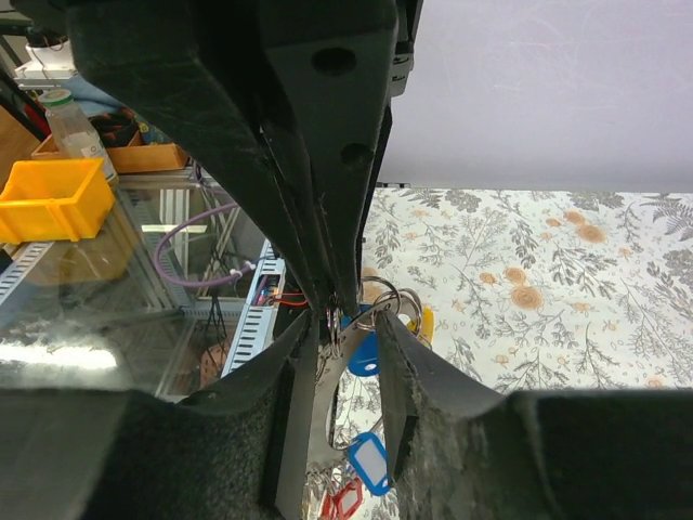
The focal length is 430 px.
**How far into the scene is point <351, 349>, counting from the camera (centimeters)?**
16.7 centimeters

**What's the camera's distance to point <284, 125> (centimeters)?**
9.5 centimeters

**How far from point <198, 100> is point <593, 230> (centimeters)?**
68.7 centimeters

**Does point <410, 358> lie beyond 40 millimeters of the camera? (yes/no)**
yes

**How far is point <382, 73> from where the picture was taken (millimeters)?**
75 millimeters

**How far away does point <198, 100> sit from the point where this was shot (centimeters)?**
7.7 centimeters

